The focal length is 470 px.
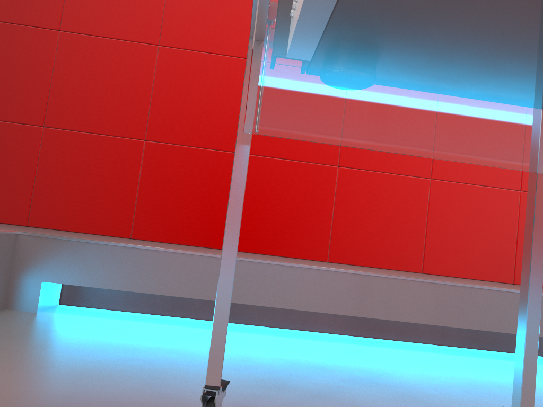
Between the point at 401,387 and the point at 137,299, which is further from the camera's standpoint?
the point at 137,299

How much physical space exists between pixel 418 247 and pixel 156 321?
145 centimetres

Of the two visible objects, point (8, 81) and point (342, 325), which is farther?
point (8, 81)

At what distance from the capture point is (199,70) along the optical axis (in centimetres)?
243

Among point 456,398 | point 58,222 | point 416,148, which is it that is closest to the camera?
point 416,148

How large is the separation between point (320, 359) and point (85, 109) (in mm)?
1741

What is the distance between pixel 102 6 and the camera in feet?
7.90

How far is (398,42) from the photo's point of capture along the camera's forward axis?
36cm

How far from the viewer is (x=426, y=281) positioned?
1.62 meters

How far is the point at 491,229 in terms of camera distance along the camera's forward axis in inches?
98.3

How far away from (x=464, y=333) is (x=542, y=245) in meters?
1.14

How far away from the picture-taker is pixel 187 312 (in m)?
1.74

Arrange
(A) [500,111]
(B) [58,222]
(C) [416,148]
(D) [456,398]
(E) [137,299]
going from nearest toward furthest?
(A) [500,111] → (C) [416,148] → (D) [456,398] → (E) [137,299] → (B) [58,222]

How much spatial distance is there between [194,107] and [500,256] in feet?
5.86

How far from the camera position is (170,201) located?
2364 mm

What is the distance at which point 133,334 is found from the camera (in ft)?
4.52

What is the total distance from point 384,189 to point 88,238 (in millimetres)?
1472

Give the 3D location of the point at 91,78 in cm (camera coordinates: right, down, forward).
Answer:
(-91, -63, 238)

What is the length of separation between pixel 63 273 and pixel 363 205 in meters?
1.49

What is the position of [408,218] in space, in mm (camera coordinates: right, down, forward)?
(715, 79, 2461)

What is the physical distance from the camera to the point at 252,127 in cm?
69

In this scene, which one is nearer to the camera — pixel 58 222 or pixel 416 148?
pixel 416 148

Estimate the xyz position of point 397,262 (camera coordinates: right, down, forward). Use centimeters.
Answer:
(66, 31, 244)
